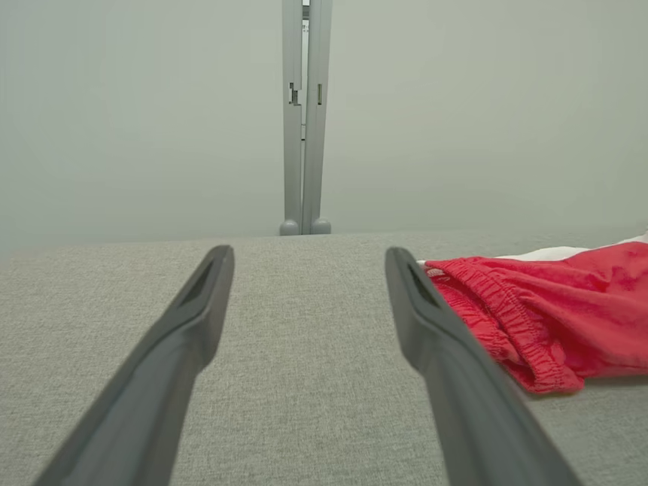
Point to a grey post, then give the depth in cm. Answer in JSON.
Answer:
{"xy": [293, 160], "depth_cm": 69.9}

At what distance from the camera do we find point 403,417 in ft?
0.72

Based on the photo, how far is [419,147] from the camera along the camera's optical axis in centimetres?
73.4

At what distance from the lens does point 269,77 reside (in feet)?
2.03

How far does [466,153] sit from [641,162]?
17.48 inches

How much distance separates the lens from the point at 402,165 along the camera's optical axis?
0.75 meters

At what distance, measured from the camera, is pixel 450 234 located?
1.500 feet

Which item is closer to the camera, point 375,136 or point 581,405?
point 581,405

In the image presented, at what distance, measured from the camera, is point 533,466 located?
0.06 m

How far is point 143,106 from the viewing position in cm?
59.9

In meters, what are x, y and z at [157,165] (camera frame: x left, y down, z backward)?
(0.305, -0.144, -0.651)

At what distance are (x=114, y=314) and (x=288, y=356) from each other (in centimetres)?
14.9

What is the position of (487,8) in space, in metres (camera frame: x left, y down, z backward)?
(-0.280, -0.403, -0.633)

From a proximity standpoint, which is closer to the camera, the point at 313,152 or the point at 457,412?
the point at 457,412

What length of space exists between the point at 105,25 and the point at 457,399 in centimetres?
69.2

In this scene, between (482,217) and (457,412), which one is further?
(482,217)

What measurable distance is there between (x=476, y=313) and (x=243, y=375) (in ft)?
0.52

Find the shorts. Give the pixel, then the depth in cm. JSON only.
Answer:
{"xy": [607, 310], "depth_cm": 24.8}

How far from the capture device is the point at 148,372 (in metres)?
0.06
